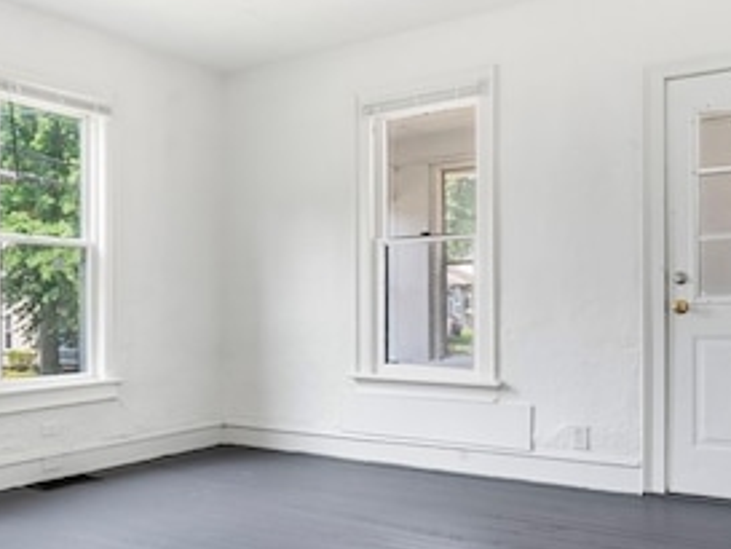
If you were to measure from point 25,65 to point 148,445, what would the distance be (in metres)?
2.50

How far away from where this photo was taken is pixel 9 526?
3.62 metres

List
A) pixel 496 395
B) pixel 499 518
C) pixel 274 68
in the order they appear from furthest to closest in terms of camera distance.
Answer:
pixel 274 68 → pixel 496 395 → pixel 499 518

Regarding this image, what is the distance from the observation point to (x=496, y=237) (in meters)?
5.00

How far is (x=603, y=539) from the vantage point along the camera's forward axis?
364 centimetres

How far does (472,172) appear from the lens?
555 centimetres

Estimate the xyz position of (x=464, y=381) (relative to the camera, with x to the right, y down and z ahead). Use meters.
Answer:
(0.58, 0.65, 5.03)

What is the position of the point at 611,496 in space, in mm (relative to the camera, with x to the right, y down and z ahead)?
(1282, 1182, 4448)

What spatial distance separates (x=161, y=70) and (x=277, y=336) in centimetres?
198

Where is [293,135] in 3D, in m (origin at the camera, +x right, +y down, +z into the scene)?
(-0.52, -0.96, 5.83)

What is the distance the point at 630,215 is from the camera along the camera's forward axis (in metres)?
4.63

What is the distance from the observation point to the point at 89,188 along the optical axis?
5.11 metres

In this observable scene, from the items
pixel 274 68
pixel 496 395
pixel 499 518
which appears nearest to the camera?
pixel 499 518

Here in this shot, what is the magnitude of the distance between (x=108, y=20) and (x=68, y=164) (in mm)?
889

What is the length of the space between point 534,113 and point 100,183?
2.65 m

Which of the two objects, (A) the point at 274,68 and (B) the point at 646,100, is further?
(A) the point at 274,68

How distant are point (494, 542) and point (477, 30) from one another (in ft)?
9.93

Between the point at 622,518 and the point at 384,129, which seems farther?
the point at 384,129

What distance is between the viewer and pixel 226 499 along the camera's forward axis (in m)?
4.26

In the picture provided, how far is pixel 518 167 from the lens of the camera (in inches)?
195

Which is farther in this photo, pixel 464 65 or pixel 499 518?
pixel 464 65

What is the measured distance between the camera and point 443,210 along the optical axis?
18.8 ft

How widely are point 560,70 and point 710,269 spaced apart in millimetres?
1360
